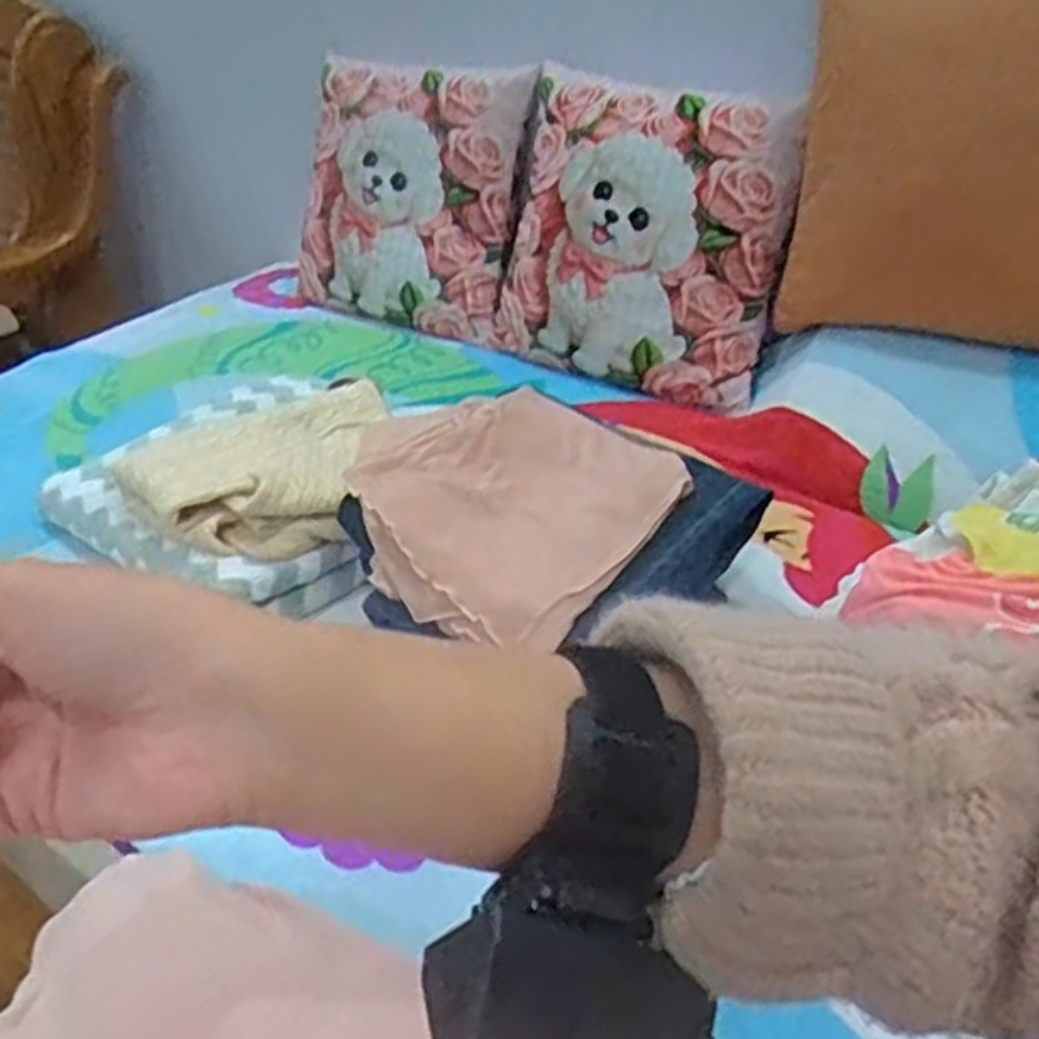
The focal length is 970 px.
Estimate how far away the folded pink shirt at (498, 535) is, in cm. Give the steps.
Endpoints: (345, 482), (691, 482)
True span ≈ 28.4 cm
Apparent span = 691 - 345 = 346 px
Depth = focal length * true span / apparent span = 970 * 28.4 / 346 = 79.6 cm
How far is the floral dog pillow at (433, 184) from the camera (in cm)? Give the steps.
Endpoints: (430, 67), (390, 322)
True span ≈ 36.7 cm
Apparent span = sqrt((430 - 390)^2 + (322 - 67)^2) = 258 px
Depth = focal length * true span / apparent span = 970 * 36.7 / 258 = 138.0 cm
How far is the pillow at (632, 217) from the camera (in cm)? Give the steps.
Endpoints: (703, 92), (653, 395)
True span ≈ 36.7 cm
Apparent span = sqrt((703 - 653)^2 + (395 - 92)^2) = 307 px
Depth = focal length * true span / apparent span = 970 * 36.7 / 307 = 116.0 cm
